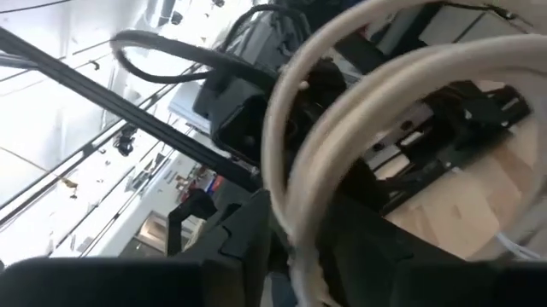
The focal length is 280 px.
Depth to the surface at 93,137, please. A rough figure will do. 137 inches
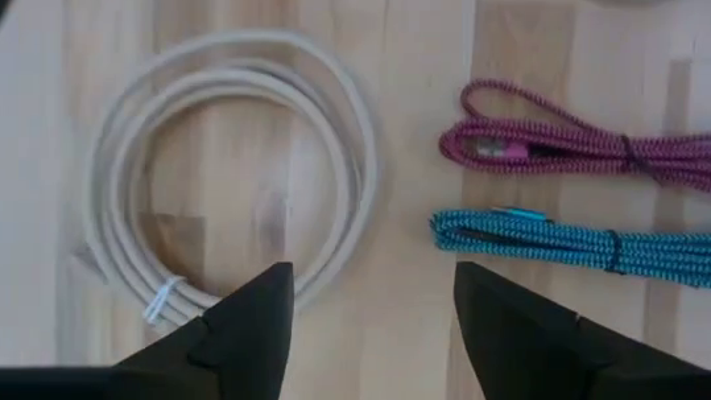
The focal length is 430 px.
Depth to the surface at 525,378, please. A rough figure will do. 3 inches
